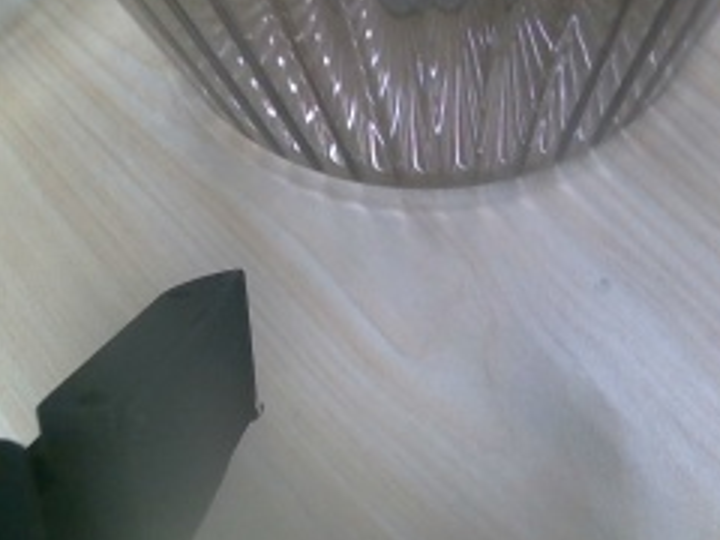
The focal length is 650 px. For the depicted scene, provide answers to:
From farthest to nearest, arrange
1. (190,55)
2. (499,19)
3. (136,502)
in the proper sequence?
(190,55) > (499,19) > (136,502)

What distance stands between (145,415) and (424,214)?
0.111 metres

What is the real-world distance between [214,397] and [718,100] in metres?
0.156

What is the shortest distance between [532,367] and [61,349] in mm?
119

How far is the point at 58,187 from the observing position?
0.191 meters

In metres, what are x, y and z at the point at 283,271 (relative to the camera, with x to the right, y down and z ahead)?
(-0.019, 0.000, 0.173)

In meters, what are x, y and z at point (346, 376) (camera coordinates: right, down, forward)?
(-0.003, 0.026, 0.163)

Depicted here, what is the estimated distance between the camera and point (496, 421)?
0.505 ft

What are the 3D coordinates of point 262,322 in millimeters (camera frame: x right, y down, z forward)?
(-24, 13, 170)

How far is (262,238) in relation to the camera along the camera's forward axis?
17.7 cm

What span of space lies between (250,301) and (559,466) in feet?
0.285

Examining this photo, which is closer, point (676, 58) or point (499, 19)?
point (499, 19)

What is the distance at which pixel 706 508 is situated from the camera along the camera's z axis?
0.141m

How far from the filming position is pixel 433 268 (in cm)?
16.8

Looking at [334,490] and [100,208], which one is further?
[100,208]

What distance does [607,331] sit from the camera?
15.6 cm

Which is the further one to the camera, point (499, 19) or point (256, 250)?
point (256, 250)

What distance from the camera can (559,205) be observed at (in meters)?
0.168

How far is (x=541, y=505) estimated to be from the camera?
147 mm

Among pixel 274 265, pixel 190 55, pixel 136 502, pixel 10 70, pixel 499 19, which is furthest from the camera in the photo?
pixel 10 70

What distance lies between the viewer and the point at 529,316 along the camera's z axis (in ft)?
0.526

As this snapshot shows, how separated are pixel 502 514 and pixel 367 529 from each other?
3.1 cm

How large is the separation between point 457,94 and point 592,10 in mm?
32
